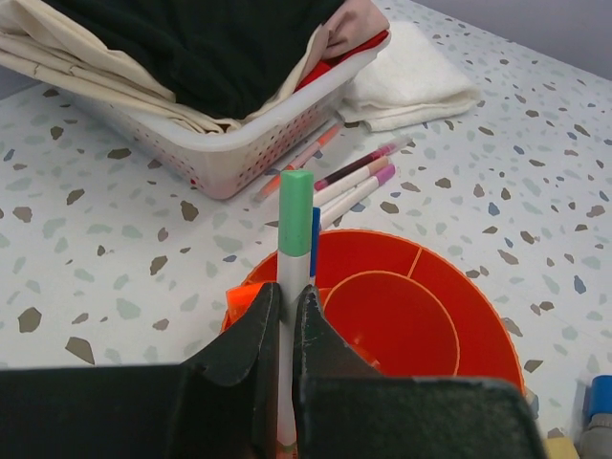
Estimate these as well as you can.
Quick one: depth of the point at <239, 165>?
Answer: Around 298 millimeters.
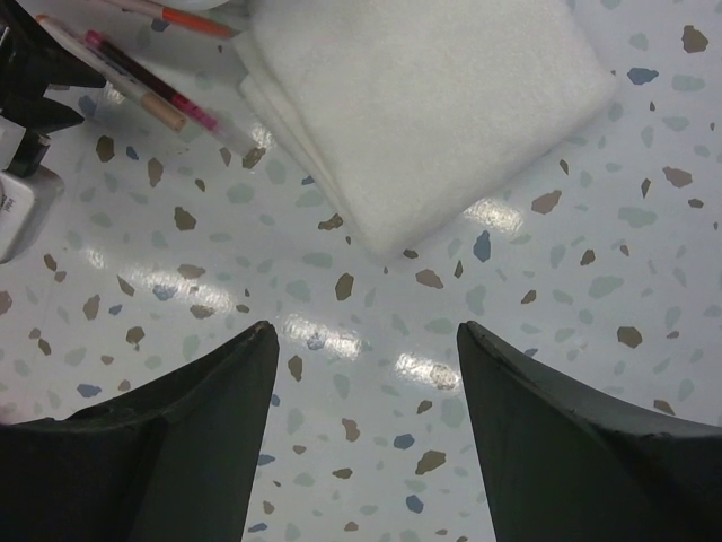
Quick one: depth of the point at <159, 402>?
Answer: Around 82 millimeters.
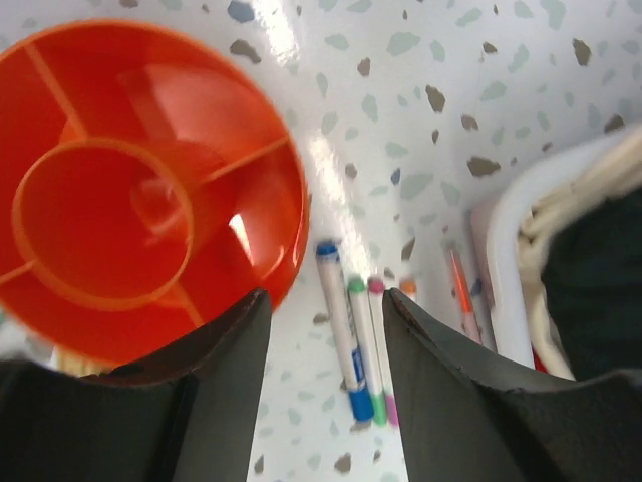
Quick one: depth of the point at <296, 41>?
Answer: Around 243 millimeters.
